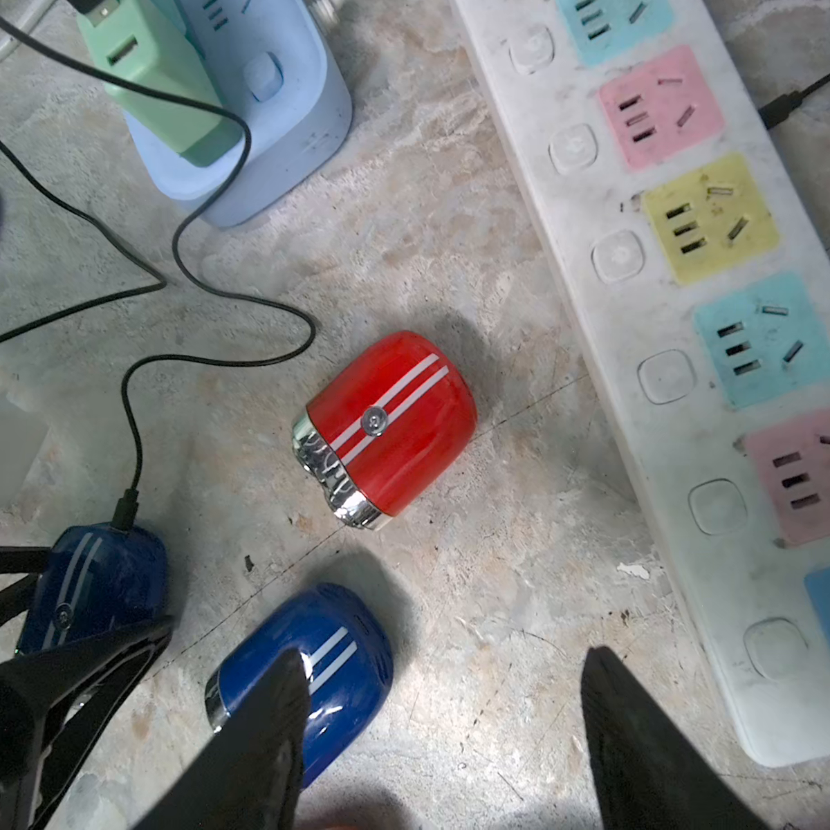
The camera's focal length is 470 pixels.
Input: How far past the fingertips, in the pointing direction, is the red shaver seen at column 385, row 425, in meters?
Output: 0.092 m
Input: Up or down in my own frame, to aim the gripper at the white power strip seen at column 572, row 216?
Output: up
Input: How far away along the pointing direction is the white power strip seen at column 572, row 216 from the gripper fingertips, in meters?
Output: 0.119 m
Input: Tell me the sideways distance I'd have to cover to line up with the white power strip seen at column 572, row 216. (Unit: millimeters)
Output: 48 mm to the right
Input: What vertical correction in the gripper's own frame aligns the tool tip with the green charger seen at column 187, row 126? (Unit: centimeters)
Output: 9.9 cm up
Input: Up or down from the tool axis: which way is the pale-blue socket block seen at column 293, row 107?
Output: up
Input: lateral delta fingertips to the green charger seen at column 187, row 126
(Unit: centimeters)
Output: 9.9 cm to the left
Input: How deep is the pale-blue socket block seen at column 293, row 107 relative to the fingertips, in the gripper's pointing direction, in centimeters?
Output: 16.8 cm
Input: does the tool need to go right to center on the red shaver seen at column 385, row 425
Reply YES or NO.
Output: NO
